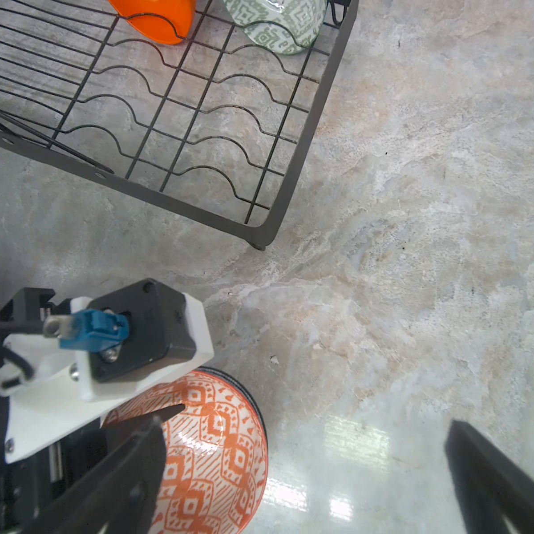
Would carrying the dish rack near <185, 125> to the orange-patterned bowl near <215, 473> move it farther from the camera or closer to the camera? Answer in JSON.

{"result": "closer"}

To place the dish rack near <185, 125> at the grey-green patterned bowl near <271, 34>, which direction across the image would it travel, left or right? Answer in JSON.

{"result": "right"}

What's the sideways direction that gets the gripper clear of the orange-patterned bowl near <215, 473>? Answer in JSON.

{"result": "right"}

Is the orange-patterned bowl near <215, 473> supposed to come closer to the camera or go farther from the camera to get to the grey-green patterned bowl near <271, 34>? Answer in JSON.

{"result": "farther"}

With respect to the picture, does the grey-green patterned bowl near <271, 34> head down or up to reach the orange-patterned bowl near <215, 473>? Answer in JSON.

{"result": "down"}

Hey, in this wrist-cam shot, is the orange-patterned bowl near <215, 473> down or up from the dish rack near <185, 125>? Answer in JSON.

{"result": "down"}

